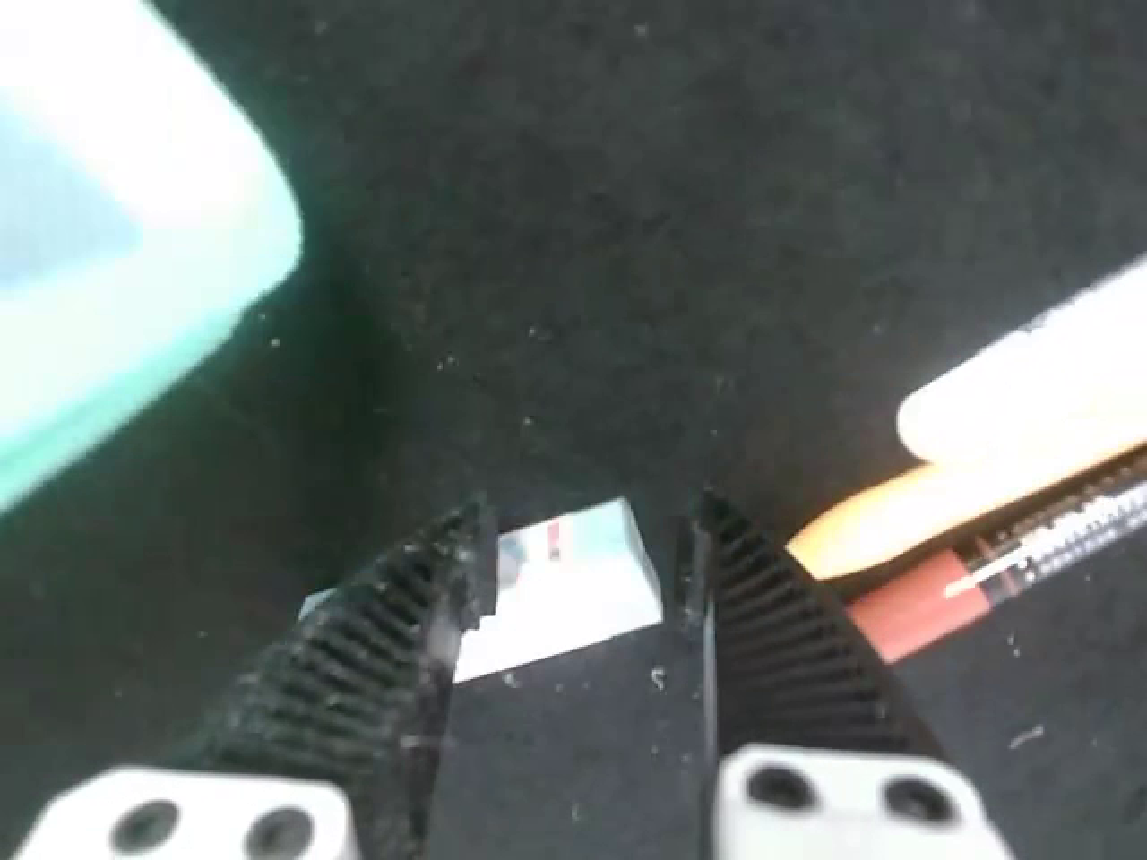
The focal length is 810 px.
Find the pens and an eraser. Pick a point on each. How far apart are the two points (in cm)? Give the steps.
Pens: pixel (1004, 473), depth ≈ 12.9 cm
Eraser: pixel (558, 601), depth ≈ 13.7 cm
Difference across the image ≈ 7.4 cm
Depth difference = 13.7 - 12.9 = 0.8 cm
Straight-line distance = √(difference across the image² + depth difference²) = √(7.4² + 0.8²) = 7.4 cm
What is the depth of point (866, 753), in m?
0.080
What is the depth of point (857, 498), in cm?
13.6
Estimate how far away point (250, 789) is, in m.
0.075
